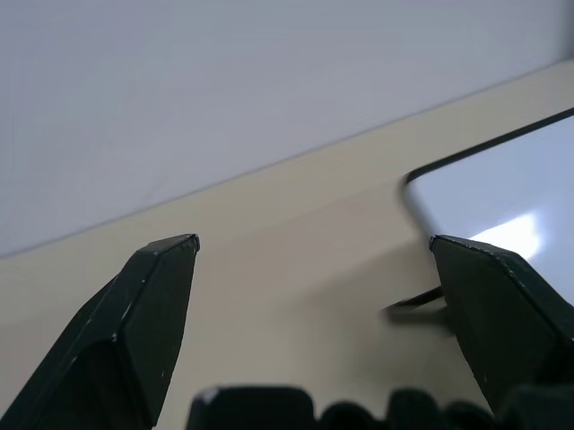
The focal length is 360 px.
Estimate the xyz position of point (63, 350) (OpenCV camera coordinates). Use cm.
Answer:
(-3.7, 2.2, 5.8)

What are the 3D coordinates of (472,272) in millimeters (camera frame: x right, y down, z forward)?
(44, 13, 84)

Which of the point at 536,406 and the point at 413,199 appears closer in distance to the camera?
the point at 536,406

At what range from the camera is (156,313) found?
0.071m

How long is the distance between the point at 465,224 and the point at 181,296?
0.149 m

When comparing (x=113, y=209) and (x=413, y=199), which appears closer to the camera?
(x=413, y=199)

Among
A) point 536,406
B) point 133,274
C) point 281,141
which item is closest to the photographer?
point 536,406

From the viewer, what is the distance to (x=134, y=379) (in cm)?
6.3

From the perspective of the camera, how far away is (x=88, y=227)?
49.9 centimetres

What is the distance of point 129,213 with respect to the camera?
0.497 meters

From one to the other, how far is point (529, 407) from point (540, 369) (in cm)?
1.8

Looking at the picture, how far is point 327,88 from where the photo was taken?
456mm

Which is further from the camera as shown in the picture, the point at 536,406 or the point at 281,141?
the point at 281,141

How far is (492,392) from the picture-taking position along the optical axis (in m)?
0.076

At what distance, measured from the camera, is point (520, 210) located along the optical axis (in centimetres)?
18.0

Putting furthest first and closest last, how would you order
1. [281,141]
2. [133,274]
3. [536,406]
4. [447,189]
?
[281,141] → [447,189] → [133,274] → [536,406]

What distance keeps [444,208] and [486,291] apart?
0.114m

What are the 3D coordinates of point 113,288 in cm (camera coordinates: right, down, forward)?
(-3.3, 1.4, 6.7)

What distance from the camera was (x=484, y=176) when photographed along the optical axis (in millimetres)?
190

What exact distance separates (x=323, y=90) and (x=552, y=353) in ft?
1.435

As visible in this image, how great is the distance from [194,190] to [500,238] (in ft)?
1.307

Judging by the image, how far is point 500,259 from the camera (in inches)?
2.96
